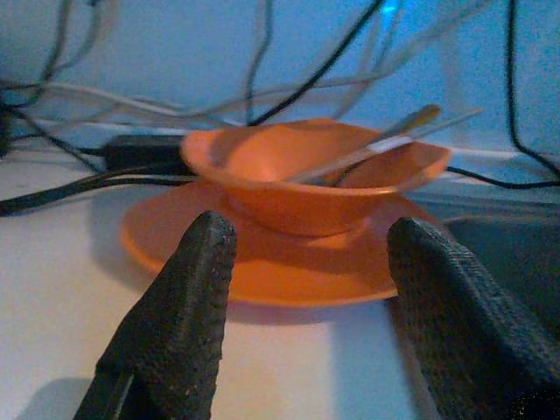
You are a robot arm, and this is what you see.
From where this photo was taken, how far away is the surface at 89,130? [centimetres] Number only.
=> 43.0
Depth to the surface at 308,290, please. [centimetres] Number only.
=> 20.6
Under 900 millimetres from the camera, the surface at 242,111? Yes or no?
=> yes
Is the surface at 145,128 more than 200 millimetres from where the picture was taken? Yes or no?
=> yes
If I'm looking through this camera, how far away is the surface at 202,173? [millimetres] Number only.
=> 218
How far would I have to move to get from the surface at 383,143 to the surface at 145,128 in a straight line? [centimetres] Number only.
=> 28.7
